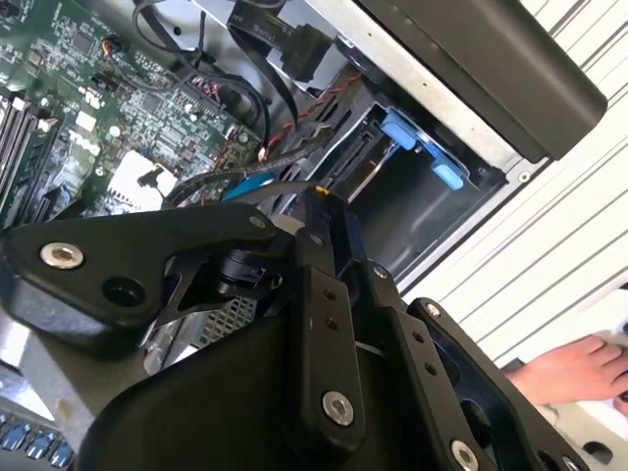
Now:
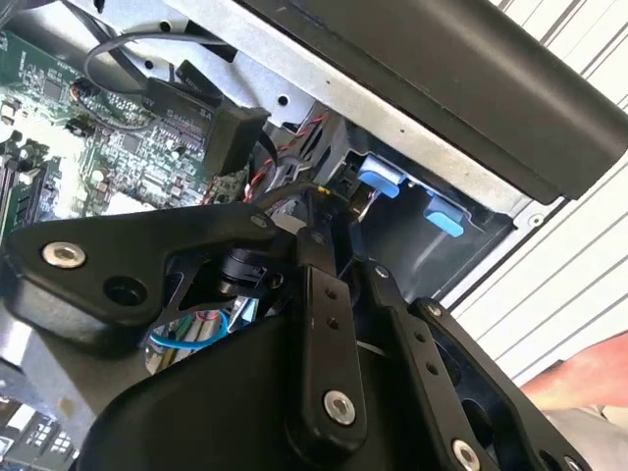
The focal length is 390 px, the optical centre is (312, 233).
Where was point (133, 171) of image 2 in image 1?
[149, 131]
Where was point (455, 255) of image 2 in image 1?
[451, 215]
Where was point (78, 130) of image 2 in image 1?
[103, 84]
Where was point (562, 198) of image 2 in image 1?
[547, 159]
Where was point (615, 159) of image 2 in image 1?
[591, 127]
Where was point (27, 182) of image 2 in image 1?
[45, 129]
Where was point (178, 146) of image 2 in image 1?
[196, 111]
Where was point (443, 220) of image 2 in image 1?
[447, 172]
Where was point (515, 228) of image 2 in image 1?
[507, 182]
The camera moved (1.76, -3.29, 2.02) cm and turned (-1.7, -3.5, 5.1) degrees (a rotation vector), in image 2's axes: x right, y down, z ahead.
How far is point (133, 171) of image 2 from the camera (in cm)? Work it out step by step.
In image 1: (149, 131)
Lens distortion: small
Without the rotation = (149, 131) rotated by (1.7, 3.5, -5.1) degrees = (166, 135)
Disparity in y = 135 − 171 = -36 px
Pixels from centre = 135 − 233 = -98 px
Depth = (focal length × move down − pixels from centre × move ahead) / disparity = (390 × (-3.29) − (-98) × 2.02) / (-36) = (-1283.1 − (-197.96)) / (-36) = -1085.14 / (-36) = 30.1 cm
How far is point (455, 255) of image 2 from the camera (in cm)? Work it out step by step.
In image 1: (451, 215)
Lens distortion: small
Without the rotation = (451, 215) rotated by (1.7, 3.5, -5.1) degrees = (476, 189)
Disparity in y = 189 − 255 = -66 px
Pixels from centre = 189 − 233 = -44 px
Depth = (focal length × move down − pixels from centre × move ahead) / disparity = (390 × (-3.29) − (-44) × 2.02) / (-66) = (-1283.1 − (-88.88)) / (-66) = -1194.22 / (-66) = 18.1 cm
